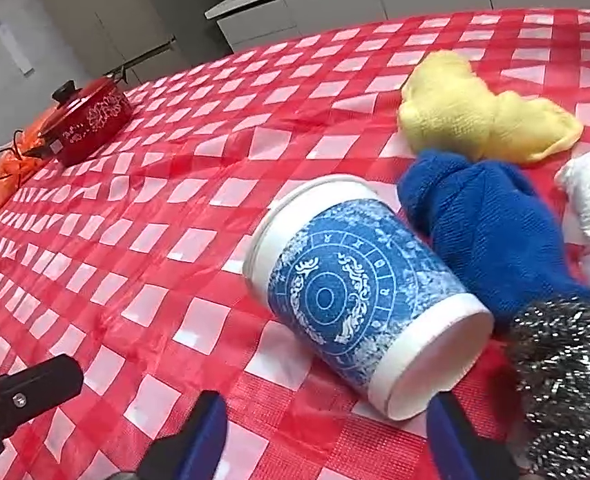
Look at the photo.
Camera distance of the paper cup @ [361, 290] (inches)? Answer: It's about 5.4 inches away.
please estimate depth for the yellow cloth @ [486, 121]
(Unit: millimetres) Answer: It's about 210 millimetres away.
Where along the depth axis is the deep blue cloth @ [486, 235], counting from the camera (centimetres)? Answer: Maybe 15.3 centimetres.
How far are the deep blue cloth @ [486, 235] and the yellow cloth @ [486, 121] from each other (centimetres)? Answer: That's roughly 9.1 centimetres.
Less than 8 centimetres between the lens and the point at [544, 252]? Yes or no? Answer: no
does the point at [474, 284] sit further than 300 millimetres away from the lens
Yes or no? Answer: no
